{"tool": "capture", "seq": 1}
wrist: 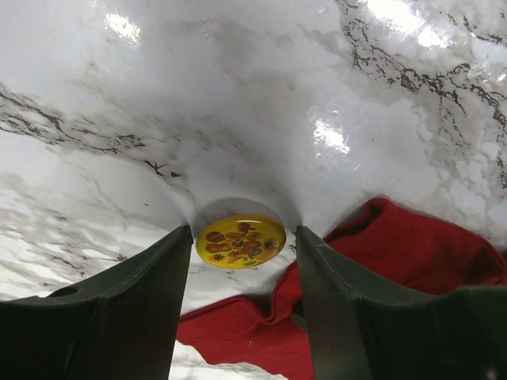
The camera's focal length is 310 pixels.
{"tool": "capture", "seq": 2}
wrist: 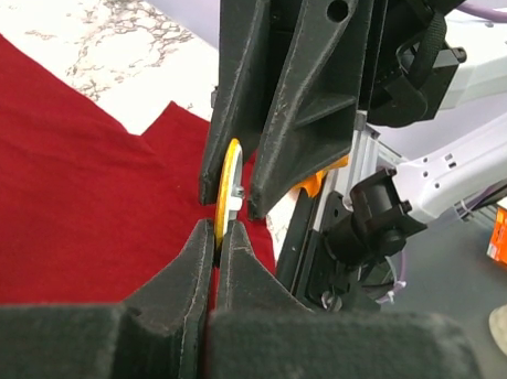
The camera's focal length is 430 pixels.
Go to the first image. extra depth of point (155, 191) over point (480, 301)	101 millimeters
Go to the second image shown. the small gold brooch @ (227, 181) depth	133 millimeters
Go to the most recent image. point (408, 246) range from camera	697 millimeters
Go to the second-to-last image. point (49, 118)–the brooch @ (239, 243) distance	93 millimeters
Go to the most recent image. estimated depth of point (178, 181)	536 millimeters
